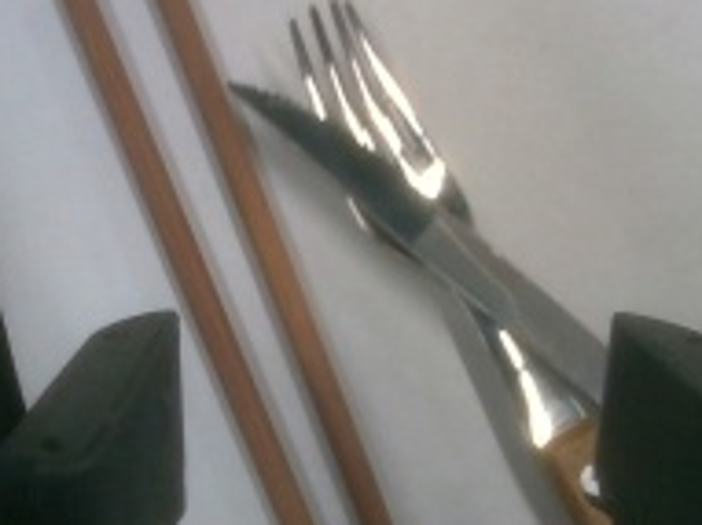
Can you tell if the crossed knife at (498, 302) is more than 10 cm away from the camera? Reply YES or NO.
YES
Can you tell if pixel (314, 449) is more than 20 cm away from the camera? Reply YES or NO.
NO
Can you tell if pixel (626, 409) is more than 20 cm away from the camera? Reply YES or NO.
NO
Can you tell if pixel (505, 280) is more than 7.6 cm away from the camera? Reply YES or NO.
YES
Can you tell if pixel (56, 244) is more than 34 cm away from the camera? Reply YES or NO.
NO
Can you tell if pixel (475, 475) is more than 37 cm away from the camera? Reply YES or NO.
NO
